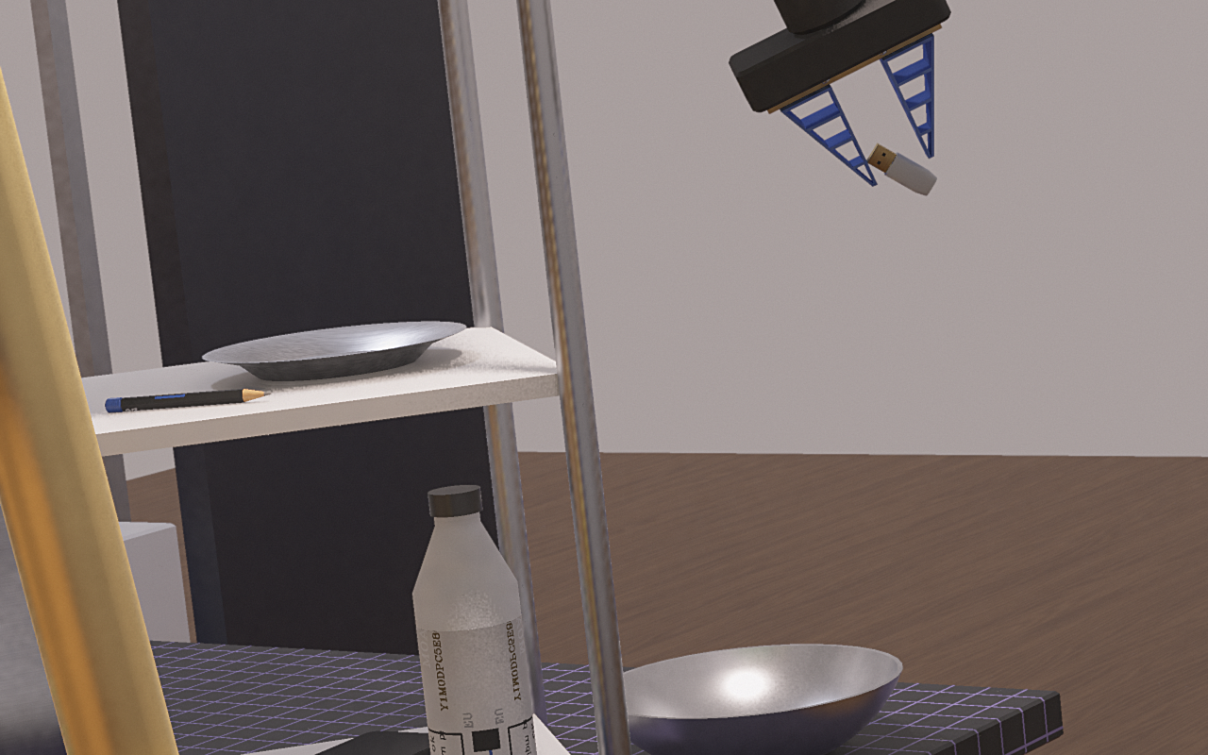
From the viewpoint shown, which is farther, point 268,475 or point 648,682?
point 268,475

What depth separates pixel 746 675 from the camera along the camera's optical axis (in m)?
2.115

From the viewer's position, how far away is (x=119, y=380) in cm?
204.9

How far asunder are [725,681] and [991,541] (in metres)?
3.945

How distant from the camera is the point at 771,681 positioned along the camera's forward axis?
6.924 ft

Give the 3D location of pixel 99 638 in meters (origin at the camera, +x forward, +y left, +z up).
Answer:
(1.550, 0.233, -0.121)

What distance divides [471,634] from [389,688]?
0.467 m

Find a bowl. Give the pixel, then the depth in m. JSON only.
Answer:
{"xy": [758, 692], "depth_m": 2.108}

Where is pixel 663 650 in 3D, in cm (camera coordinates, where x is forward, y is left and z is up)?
(537.8, -9.6, -43.8)

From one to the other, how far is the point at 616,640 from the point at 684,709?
0.779ft

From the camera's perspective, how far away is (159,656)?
2.542m

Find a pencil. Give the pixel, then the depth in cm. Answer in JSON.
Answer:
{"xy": [181, 400], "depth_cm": 187.7}

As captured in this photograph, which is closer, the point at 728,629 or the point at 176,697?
the point at 176,697

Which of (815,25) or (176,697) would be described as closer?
(815,25)

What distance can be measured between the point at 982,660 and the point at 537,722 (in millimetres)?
3003

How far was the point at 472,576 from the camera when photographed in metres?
1.887

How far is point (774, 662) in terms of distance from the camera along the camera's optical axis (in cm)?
211.6

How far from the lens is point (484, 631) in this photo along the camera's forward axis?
1887mm

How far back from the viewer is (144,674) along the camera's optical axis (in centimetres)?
156.6
